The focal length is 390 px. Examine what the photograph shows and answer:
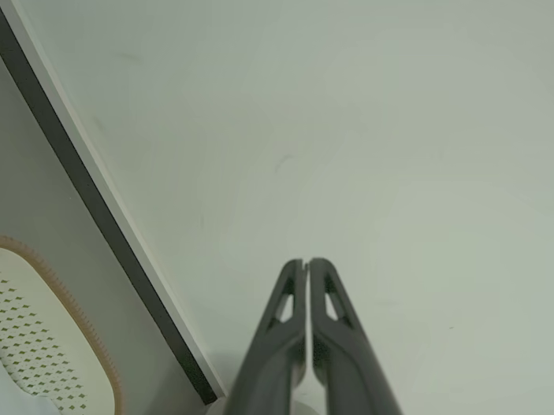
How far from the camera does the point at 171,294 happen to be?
0.772m

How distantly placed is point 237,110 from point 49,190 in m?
0.333

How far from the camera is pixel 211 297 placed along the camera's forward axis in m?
0.765

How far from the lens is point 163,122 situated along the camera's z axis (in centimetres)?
62.5

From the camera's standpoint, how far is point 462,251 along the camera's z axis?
0.639m

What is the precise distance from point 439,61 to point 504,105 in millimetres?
115

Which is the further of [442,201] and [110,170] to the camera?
[110,170]

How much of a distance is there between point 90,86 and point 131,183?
163mm

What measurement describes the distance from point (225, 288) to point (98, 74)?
1.384 feet

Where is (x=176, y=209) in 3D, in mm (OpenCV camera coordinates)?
(-174, 3, 689)

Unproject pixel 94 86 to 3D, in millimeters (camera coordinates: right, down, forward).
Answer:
(-277, -185, 618)

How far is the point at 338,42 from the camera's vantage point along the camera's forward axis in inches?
21.18

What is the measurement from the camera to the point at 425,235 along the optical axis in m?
0.638

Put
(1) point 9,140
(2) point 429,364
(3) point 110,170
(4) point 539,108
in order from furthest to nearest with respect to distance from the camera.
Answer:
(2) point 429,364
(3) point 110,170
(1) point 9,140
(4) point 539,108

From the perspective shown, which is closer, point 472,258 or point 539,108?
point 539,108

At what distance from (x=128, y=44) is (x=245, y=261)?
0.392 metres

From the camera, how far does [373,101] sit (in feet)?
1.843

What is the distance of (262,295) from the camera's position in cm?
74.1

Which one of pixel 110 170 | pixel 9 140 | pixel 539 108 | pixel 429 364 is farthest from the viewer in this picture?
pixel 429 364

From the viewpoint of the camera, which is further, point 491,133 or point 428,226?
point 428,226

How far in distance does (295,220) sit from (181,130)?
234 mm

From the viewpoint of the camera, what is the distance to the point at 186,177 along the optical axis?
0.660 m

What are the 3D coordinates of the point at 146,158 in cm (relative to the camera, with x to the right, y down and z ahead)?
(-21.3, -8.0, 65.6)
